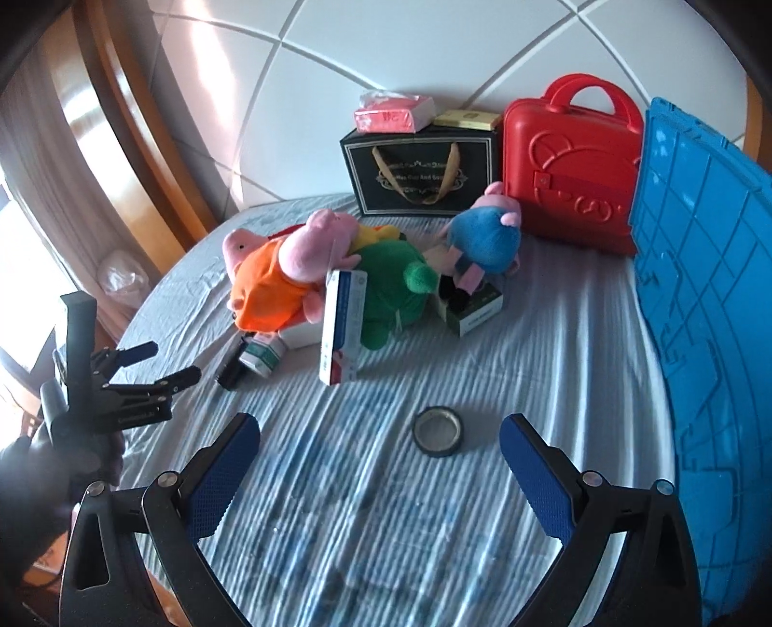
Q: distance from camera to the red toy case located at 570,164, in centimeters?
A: 31.5 cm
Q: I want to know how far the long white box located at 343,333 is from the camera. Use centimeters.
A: 33.7 cm
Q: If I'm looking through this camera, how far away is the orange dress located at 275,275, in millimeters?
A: 332 mm
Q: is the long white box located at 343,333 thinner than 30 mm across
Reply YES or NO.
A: NO
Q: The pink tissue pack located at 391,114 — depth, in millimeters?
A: 384 mm
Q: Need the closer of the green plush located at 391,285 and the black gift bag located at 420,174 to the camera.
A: the green plush
